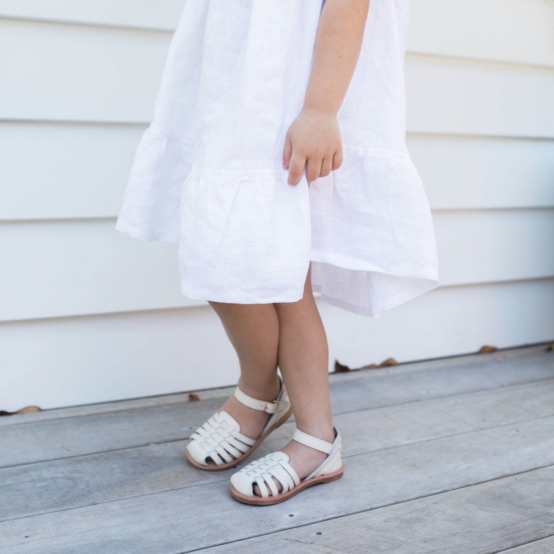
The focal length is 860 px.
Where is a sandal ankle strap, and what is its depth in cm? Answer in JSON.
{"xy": [258, 403], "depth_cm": 119.8}
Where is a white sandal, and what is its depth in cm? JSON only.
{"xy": [286, 473], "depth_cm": 111.3}
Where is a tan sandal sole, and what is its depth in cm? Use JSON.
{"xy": [289, 492], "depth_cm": 111.2}
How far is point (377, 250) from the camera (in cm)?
107.2
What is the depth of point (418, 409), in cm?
142.1
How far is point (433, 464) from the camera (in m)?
1.217
